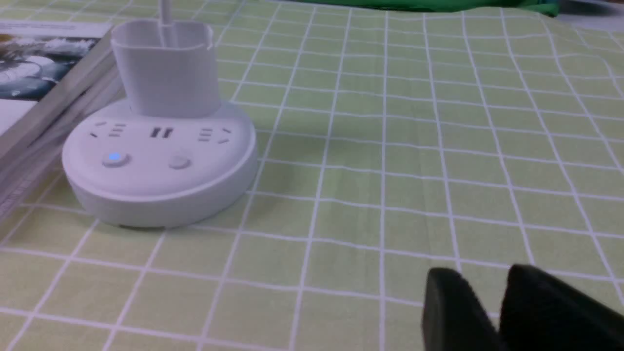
Query: Estimate the distance that separates the blue-lit button at (114, 157) and the spot at (240, 81).
A. 6.4 centimetres
B. 17.8 centimetres
C. 3.8 centimetres
D. 10.7 centimetres
Result: B
Query: Between the spot at (240, 81) and the spot at (34, 170), what's closest to the camera?
A. the spot at (34, 170)
B. the spot at (240, 81)
Result: A
Query: Is it the case that the blue-lit button at (114, 157) lies farther from the camera than the spot at (536, 179)?
A. Yes
B. No
Result: B
Query: Find the distance between the spot at (312, 254) and the camera.
A. 16.8 centimetres
B. 5.9 centimetres
C. 28.4 centimetres
D. 9.9 centimetres
Result: C
